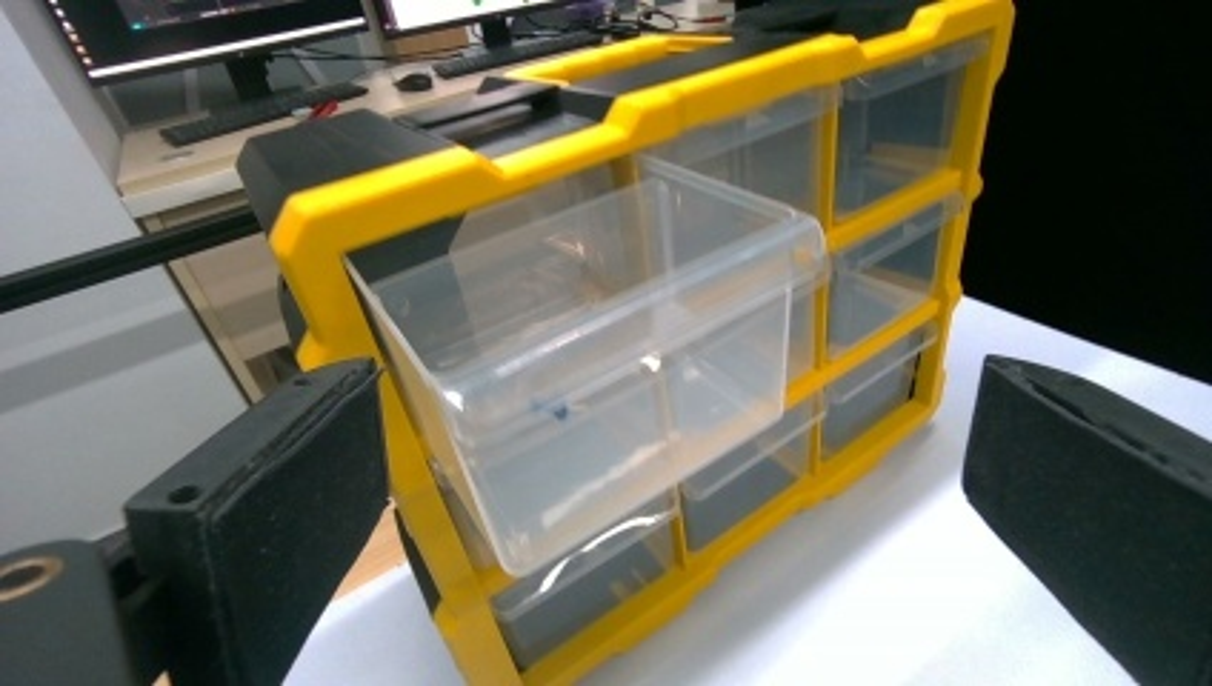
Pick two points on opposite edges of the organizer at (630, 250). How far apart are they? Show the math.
True span ≈ 32.7 cm
Opposite edges: (613, 43), (745, 549)
Apparent span = √((745 - 613)² + (549 - 43)²) = 523 px
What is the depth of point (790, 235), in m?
0.174
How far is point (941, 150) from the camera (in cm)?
37.5
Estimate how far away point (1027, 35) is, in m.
0.946
